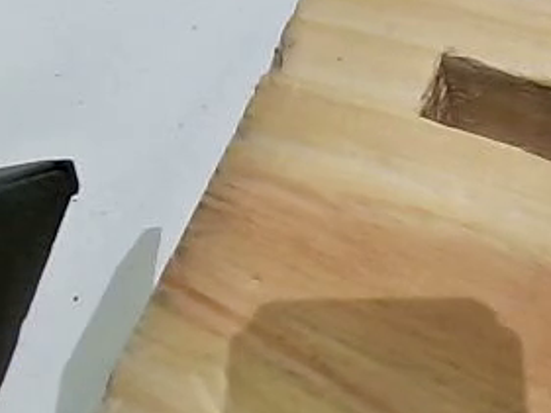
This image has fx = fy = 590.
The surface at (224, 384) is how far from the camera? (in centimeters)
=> That's 9.3 cm.
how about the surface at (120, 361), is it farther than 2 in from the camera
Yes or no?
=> Yes
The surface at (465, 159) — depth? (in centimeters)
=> 9.5 cm.
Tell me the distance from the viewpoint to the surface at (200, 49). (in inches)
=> Depth: 5.9 in.
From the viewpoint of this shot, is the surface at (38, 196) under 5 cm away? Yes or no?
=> No
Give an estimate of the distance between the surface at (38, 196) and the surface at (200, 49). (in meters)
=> ~0.071 m
